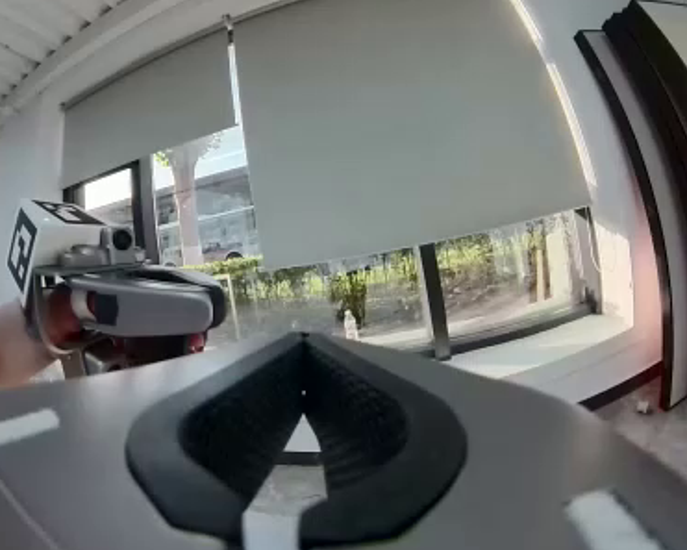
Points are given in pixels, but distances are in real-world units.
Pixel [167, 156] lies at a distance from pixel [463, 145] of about 63.7 in.
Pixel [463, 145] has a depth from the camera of 45.3 in.
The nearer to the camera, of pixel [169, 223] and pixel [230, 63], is pixel [230, 63].
